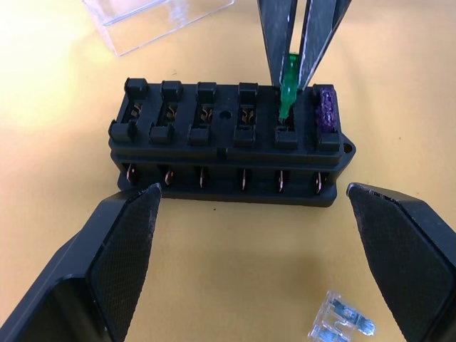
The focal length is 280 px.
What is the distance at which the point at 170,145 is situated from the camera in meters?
0.116

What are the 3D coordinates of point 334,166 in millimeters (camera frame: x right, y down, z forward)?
(42, -1, 112)

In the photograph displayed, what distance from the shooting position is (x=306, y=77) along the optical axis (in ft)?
0.383

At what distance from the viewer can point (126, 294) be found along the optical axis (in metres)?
0.071

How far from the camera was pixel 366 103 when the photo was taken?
154mm

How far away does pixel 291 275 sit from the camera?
112mm

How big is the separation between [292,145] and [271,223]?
0.038 metres

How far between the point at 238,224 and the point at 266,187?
2.1 centimetres

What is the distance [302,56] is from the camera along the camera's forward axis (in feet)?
0.340

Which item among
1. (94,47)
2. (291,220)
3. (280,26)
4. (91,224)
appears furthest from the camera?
(94,47)

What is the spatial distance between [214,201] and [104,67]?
0.117 metres

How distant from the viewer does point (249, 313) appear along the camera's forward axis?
10.6 centimetres

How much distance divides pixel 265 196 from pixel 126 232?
6.7 cm

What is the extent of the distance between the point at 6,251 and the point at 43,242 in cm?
1.6

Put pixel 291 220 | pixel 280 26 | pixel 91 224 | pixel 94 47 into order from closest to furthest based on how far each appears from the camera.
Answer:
pixel 91 224
pixel 280 26
pixel 291 220
pixel 94 47

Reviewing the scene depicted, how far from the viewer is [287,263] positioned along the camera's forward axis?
115 millimetres

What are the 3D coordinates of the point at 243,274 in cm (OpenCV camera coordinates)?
(0.6, 4.2, 11.3)

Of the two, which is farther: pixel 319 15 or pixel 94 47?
pixel 94 47

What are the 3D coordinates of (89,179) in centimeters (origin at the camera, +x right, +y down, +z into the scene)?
(-7.0, 0.5, 14.0)

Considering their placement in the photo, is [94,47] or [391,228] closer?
[391,228]

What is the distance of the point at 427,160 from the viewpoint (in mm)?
134

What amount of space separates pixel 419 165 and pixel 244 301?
0.104m

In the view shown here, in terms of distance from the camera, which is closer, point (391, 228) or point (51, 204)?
point (391, 228)
